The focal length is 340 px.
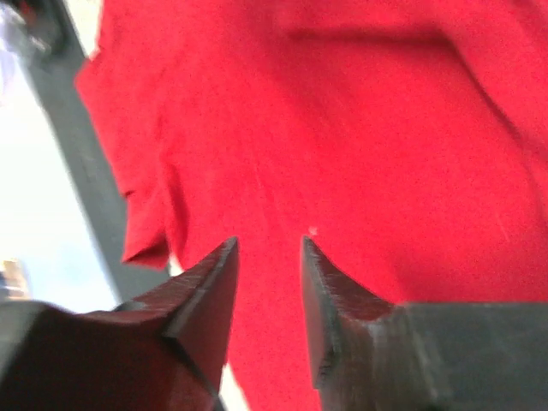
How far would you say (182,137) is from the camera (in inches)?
11.31

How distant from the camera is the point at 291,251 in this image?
0.797 ft

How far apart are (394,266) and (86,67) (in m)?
0.351

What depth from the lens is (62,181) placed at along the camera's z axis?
42.5cm

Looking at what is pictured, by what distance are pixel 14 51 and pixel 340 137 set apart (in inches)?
18.69

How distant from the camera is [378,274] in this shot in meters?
0.208

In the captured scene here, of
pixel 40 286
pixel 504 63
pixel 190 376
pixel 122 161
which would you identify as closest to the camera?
pixel 190 376

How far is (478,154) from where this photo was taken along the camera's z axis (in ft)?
0.535

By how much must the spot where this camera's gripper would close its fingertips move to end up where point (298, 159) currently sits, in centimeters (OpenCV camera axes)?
(1.7, -4.8, 7.6)

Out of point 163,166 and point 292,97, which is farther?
point 163,166

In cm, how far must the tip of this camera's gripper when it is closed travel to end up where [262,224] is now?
10.6

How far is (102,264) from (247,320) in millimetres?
225

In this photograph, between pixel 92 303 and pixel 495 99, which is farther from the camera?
pixel 92 303

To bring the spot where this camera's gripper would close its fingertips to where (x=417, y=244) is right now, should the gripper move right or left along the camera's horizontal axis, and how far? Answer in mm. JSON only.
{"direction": "right", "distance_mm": 83}

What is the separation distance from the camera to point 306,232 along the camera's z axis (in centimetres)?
23.3

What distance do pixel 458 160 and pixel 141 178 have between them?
26.5 cm

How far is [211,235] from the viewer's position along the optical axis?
0.289 metres

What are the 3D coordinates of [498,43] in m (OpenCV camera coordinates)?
(0.098, -0.072, 0.150)

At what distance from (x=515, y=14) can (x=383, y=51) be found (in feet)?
0.191

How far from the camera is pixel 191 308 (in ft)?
0.255

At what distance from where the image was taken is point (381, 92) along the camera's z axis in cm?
18.4

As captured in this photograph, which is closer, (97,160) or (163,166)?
(163,166)

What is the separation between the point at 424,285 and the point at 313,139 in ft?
0.359

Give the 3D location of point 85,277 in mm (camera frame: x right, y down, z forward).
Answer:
(-260, 99, 443)

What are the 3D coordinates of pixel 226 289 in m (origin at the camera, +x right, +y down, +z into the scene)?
(-0.020, 0.031, 0.123)

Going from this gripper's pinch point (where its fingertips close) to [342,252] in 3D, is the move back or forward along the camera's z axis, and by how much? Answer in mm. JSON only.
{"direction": "forward", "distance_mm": 70}

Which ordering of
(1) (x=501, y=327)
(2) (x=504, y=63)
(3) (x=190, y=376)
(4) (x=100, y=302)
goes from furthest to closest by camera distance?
(4) (x=100, y=302) → (2) (x=504, y=63) → (3) (x=190, y=376) → (1) (x=501, y=327)
